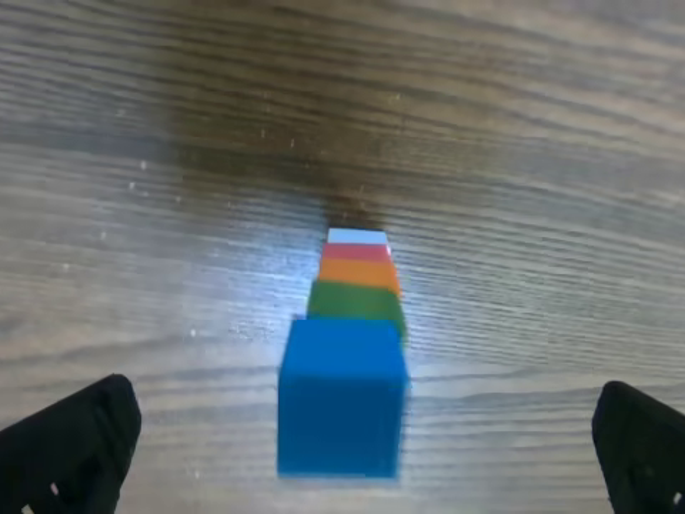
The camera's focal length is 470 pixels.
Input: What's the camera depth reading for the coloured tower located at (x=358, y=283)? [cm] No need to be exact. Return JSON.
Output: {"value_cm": 14}
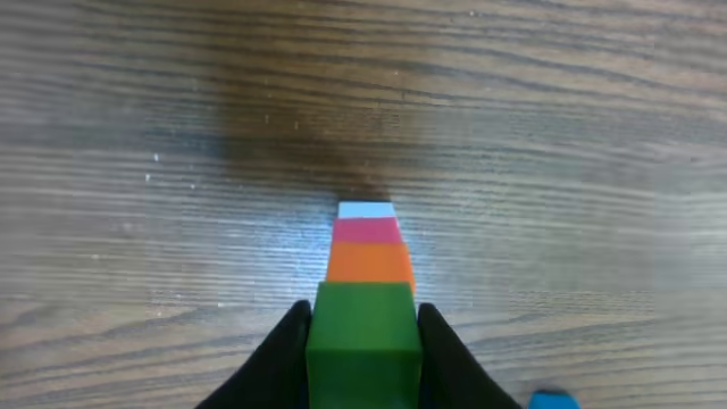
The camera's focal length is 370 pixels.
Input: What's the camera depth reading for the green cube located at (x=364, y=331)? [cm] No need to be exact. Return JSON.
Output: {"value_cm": 9}
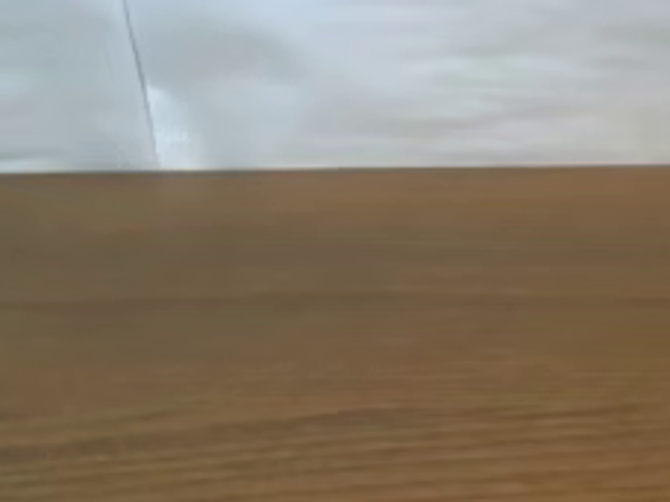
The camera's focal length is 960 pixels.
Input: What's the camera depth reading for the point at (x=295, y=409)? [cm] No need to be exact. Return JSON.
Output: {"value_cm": 42}
